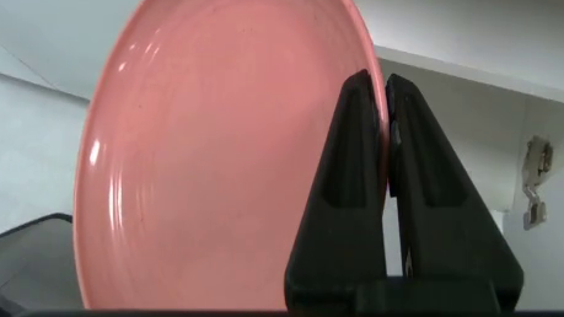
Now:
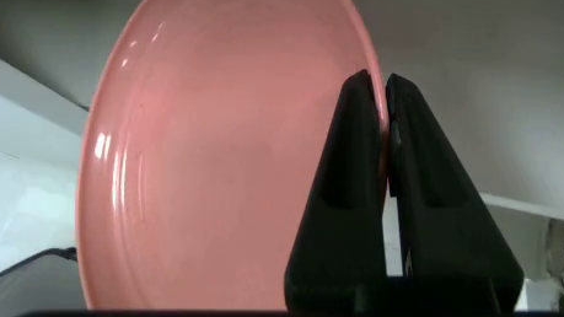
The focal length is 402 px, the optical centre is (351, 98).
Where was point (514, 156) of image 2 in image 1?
[515, 51]
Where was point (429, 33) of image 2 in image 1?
out of view
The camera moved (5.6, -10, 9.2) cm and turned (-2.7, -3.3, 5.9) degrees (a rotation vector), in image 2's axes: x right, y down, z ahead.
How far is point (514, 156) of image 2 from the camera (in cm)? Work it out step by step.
Same point in image 1: (515, 51)
Lens distortion: small
With the camera's turn undone = (515, 51) rotated by (2.7, 3.3, -5.9) degrees = (537, 12)
Shift in y = 12 - 156 = -144 px
Pixels from centre = 12 - 98 = -86 px
Depth = (focal length * move down - pixels from centre * move ahead) / shift = (402 * (-10) - (-86) * 9.2) / (-144) = (-4020 - (-791.2)) / (-144) = -3228.8 / (-144) = 22.4 cm
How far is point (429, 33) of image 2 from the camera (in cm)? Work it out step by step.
Same point in image 1: out of view, so can't triangulate
Estimated depth ~ 25.9 cm
